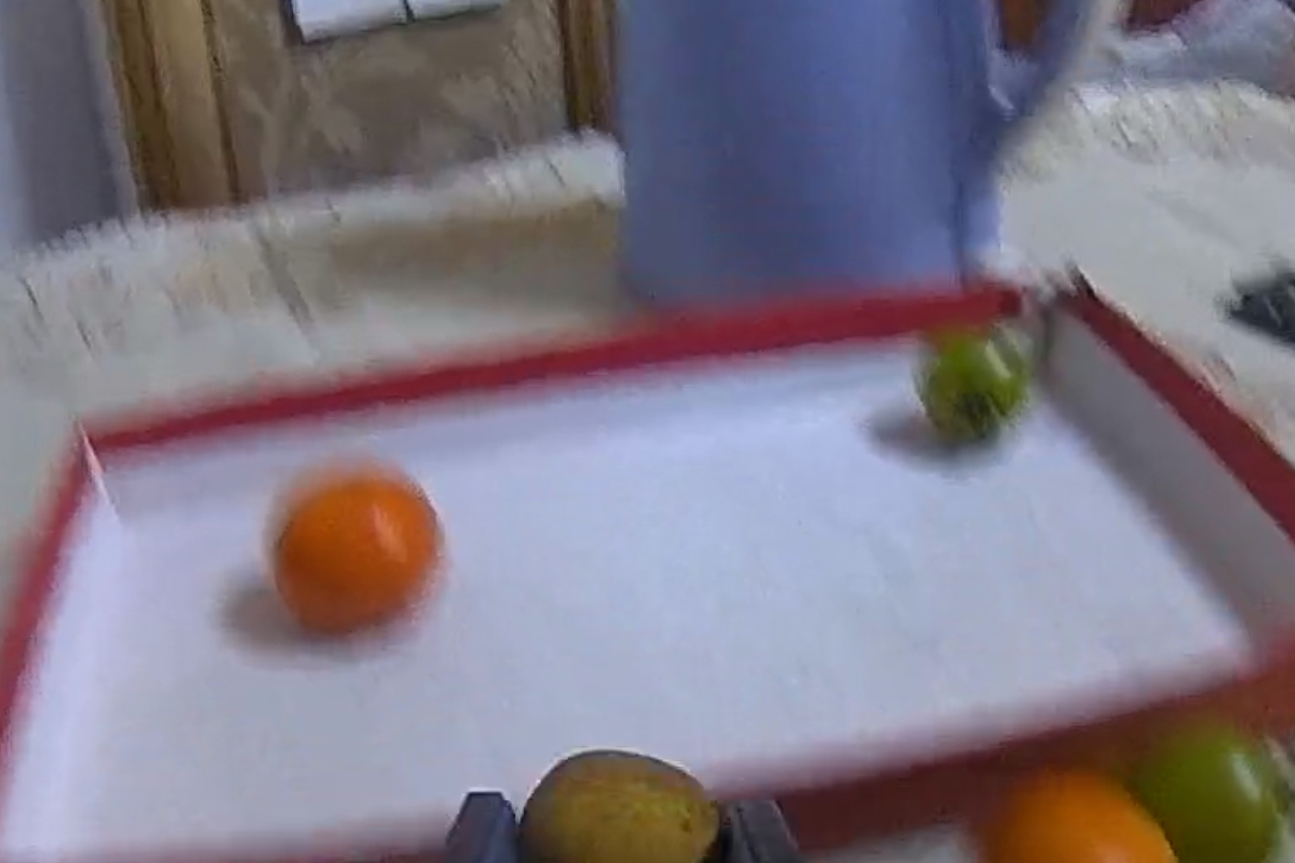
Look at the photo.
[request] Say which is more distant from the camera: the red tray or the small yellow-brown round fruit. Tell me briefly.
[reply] The more distant is the red tray.
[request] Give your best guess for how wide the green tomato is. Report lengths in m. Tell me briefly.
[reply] 0.034 m wide.
